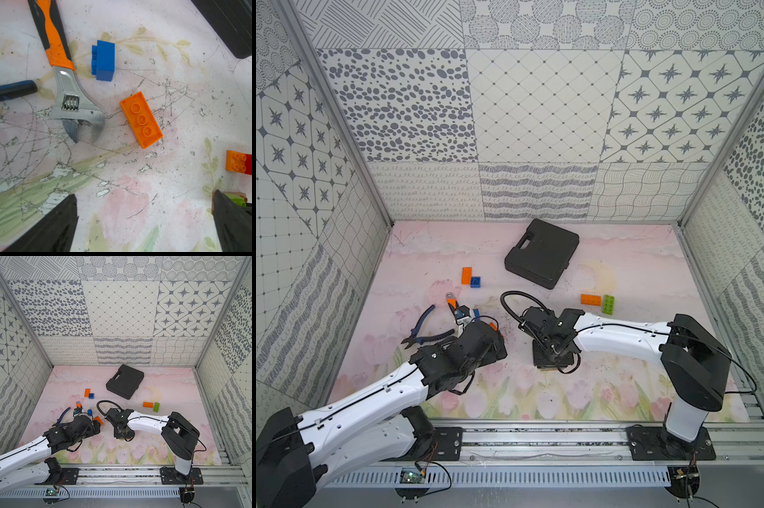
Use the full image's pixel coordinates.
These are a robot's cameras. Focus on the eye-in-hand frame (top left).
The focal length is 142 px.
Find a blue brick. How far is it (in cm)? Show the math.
Pixel: (103, 60)
Endpoints: (92, 60), (114, 60)
Apparent size = 114 − 92 = 22 px
Actual size ≈ 2.4 cm
Distance = focal length × actual size / apparent size = 142 × 2.4 / 22 = 15.5 cm
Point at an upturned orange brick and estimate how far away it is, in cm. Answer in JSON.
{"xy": [141, 119], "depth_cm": 18.3}
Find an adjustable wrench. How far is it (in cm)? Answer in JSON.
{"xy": [78, 113], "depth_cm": 15.5}
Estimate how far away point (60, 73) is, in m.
0.156
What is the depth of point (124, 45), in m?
0.199
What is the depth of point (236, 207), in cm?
7.7
